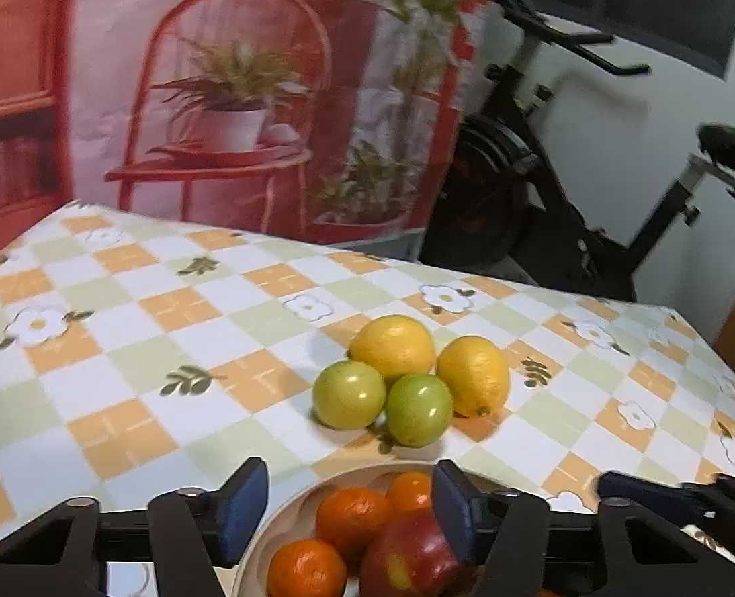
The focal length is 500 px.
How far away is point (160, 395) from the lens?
1.033ft

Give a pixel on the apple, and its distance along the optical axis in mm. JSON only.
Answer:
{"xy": [405, 563], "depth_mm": 176}

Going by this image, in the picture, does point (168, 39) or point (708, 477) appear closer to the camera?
point (708, 477)

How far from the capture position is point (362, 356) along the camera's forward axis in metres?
0.346

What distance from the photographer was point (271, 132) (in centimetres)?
96.4

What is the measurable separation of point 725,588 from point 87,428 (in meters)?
0.321

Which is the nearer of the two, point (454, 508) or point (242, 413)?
point (454, 508)

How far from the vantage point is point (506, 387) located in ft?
1.152

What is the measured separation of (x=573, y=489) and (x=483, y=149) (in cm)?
124.7

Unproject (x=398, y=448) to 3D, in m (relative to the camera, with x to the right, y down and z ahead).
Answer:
(0.021, 0.099, 0.322)

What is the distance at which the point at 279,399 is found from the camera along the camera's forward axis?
340 mm

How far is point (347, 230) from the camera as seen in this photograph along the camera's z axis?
128.0cm

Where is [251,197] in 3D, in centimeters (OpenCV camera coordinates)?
(-23.6, -21.2, 100.7)

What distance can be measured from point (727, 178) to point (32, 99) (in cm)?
142.2

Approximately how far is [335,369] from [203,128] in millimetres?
697

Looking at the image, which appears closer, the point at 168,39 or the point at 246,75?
the point at 168,39

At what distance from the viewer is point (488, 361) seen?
1.153 feet

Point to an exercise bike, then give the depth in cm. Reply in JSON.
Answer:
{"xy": [561, 242], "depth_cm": 131.6}

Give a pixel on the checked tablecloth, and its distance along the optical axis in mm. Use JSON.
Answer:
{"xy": [123, 368], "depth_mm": 328}

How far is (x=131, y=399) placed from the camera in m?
0.305
